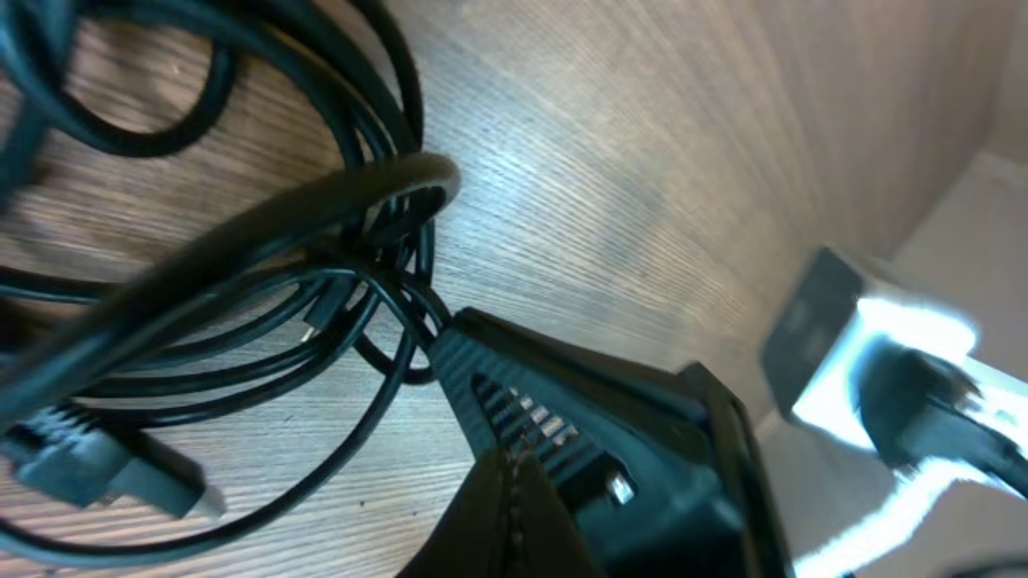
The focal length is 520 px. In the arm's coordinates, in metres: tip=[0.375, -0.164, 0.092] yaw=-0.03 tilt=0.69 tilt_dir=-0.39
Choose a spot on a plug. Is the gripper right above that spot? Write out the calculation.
Plug: at (84, 459)
Spot straight below the gripper: (338, 270)
Error right in the picture ≈ -0.075 m
Error up in the picture ≈ -0.036 m
Picture right, in the arm's axes = (cos(yaw), sin(yaw)) = (cos(-0.03), sin(-0.03)) = (1.000, -0.030)
Picture up, in the arm's axes = (-sin(yaw), cos(yaw)) = (0.030, 1.000)
Move = error right × picture right + error up × picture up = -0.075 × (1.000, -0.030) + (-0.036) × (0.030, 1.000) = (-0.076, -0.034) m
Target = tip + move = (0.375, -0.164) + (-0.076, -0.034) = (0.299, -0.198) m
Length of the move = √((-0.076)² + (-0.034)²) = 0.083 m
Lined up (within 0.02 m)? 0.083 ≥ 0.02, so no
